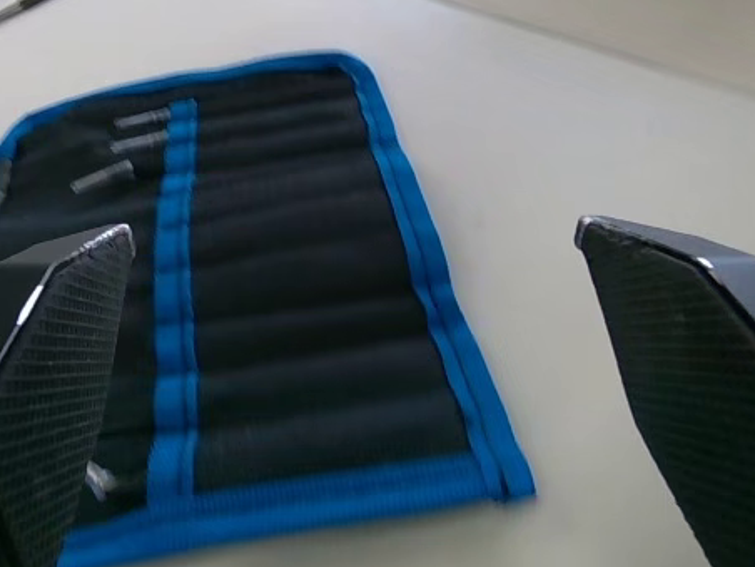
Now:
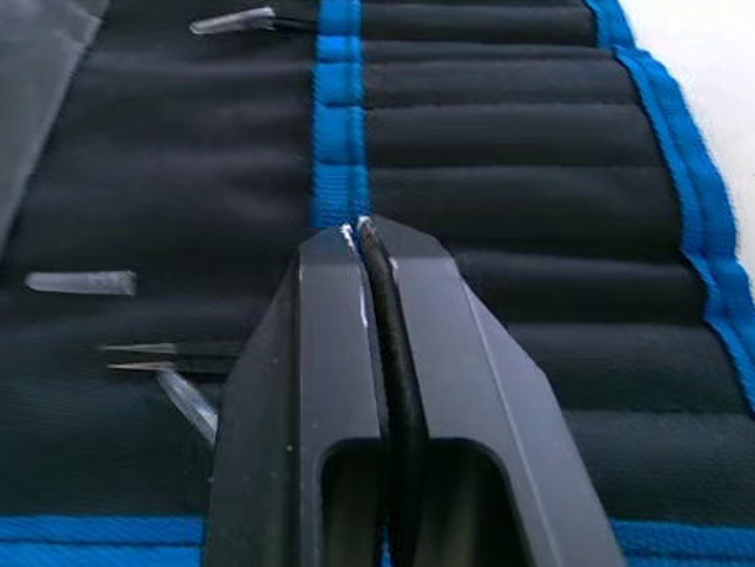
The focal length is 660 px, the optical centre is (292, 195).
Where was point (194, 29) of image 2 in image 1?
[74, 187]
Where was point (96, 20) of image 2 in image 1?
[0, 194]
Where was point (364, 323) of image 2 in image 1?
moved
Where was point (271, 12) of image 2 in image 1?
[130, 164]
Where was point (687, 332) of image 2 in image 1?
[415, 342]
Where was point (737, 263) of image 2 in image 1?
[450, 288]
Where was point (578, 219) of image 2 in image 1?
[337, 277]
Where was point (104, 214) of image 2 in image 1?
hidden
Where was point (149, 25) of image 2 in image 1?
[41, 191]
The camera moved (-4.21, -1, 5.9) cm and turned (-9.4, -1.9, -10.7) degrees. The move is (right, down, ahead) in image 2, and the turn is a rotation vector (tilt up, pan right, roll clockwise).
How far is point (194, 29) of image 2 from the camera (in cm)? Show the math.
Match in image 1: (74, 187)
Lens distortion: small
Without the rotation = (74, 187) rotated by (9.4, 1.9, 10.7) degrees = (109, 40)
Disparity in x = 109 - 194 = -85 px
Pixels from centre = 109 - 292 = -183 px
Depth = (focal length * move right - pixels from centre * move ahead) / disparity = (660 * (-4.21) - (-183) * 5.9) / (-85) = (-2778.6 - (-1079.7)) / (-85) = -1698.9 / (-85) = 20.0 cm
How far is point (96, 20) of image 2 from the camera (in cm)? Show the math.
Match in image 1: (0, 194)
Lens distortion: small
Without the rotation = (0, 194) rotated by (9.4, 1.9, 10.7) degrees = (35, 33)
Disparity in x = 35 - 96 = -61 px
Pixels from centre = 35 - 292 = -257 px
Depth = (focal length * move right - pixels from centre * move ahead) / disparity = (660 * (-4.21) - (-257) * 5.9) / (-61) = (-2778.6 - (-1516.3)) / (-61) = -1262.3 / (-61) = 20.7 cm
